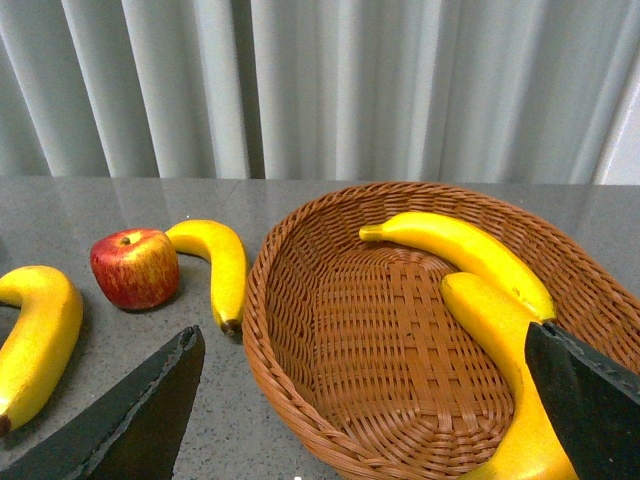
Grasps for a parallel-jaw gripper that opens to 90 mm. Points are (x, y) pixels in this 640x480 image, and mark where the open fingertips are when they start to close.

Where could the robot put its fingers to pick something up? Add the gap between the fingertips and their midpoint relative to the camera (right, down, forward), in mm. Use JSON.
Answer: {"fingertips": [[90, 273], [181, 267]], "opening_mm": 80, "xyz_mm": [-165, 23, 354]}

